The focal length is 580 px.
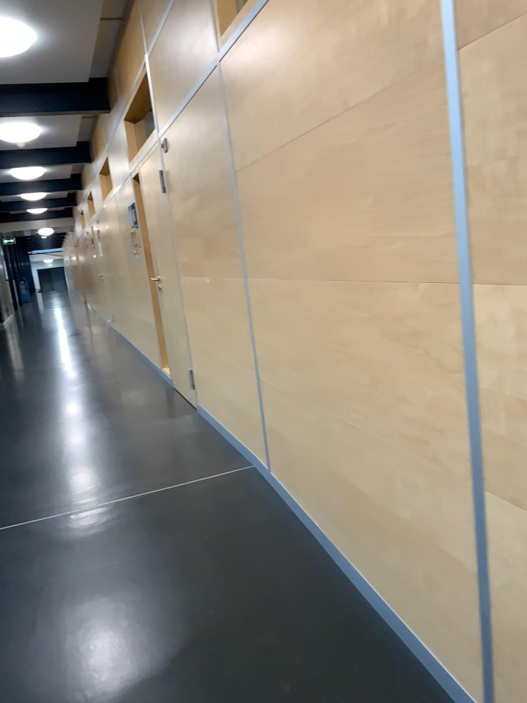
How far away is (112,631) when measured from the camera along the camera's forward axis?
6.78 ft

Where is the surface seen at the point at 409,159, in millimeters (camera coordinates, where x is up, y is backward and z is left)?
(460, -1456, -366)

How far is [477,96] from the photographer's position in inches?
47.0

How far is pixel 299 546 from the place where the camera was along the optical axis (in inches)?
97.2

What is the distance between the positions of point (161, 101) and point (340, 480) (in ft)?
9.64

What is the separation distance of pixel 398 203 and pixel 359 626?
1.41 metres

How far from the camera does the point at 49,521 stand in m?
2.89

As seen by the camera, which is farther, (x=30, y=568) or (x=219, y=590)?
(x=30, y=568)

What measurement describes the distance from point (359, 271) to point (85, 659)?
156cm

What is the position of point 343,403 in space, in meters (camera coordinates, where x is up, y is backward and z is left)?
(-0.21, -2.06, -0.29)

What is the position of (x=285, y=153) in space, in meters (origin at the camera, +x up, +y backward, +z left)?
(0.70, -2.16, -0.09)

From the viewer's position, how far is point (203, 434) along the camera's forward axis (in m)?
4.01

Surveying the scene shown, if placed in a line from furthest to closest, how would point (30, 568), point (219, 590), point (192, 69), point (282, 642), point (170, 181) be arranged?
point (170, 181), point (192, 69), point (30, 568), point (219, 590), point (282, 642)

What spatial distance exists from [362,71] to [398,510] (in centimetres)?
128

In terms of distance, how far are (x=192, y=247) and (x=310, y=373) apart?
1.76 metres

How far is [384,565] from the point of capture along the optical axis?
1.95 metres

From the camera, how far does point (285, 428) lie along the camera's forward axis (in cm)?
267

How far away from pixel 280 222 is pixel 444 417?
1142 millimetres

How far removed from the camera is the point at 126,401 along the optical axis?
4984 millimetres

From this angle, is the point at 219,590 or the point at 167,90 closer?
the point at 219,590

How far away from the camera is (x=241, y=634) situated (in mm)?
2004

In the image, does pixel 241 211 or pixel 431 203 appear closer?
pixel 431 203

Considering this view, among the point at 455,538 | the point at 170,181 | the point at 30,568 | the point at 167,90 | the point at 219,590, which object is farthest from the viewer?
the point at 170,181
